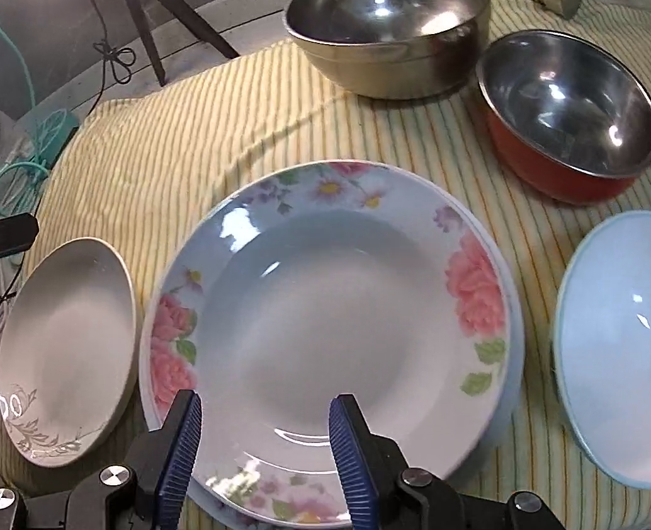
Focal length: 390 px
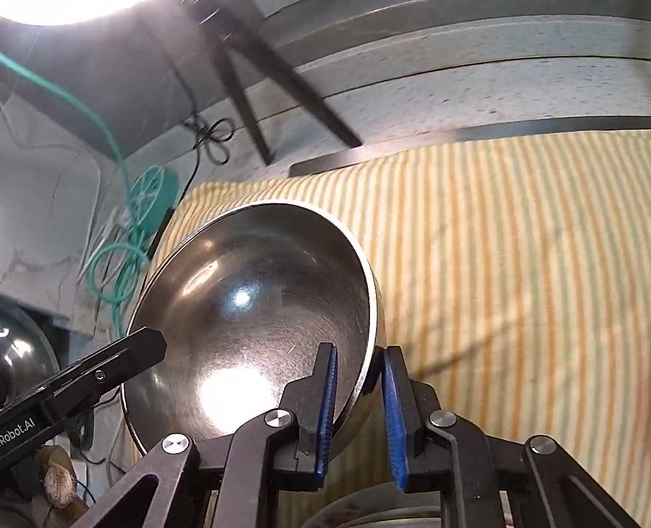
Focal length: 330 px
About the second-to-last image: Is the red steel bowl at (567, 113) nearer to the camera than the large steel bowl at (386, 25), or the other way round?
red steel bowl

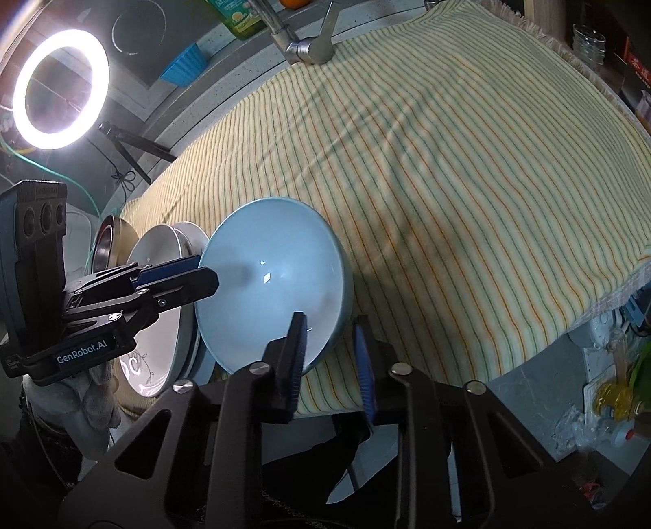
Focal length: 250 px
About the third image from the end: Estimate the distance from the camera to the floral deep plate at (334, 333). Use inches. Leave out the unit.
7.8

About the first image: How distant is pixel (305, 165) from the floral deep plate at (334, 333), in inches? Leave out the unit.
3.6

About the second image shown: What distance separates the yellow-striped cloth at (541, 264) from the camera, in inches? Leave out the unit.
6.4

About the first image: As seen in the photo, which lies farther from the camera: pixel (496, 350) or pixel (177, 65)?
pixel (177, 65)

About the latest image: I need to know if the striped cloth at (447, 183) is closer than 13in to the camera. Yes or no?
yes

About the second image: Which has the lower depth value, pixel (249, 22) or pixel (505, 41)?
pixel (505, 41)

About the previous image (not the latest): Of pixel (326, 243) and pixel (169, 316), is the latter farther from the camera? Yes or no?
yes

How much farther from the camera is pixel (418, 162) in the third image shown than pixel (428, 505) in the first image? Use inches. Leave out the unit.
4.5

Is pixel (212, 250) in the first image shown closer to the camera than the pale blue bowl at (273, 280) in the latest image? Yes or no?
no

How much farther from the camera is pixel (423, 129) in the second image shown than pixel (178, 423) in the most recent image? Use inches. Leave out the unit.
9.1

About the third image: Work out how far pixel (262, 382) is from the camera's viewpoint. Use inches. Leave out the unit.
2.8

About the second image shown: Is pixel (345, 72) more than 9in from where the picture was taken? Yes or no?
yes

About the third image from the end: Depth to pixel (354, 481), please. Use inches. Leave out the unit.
3.3

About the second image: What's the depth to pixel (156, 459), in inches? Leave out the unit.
2.4

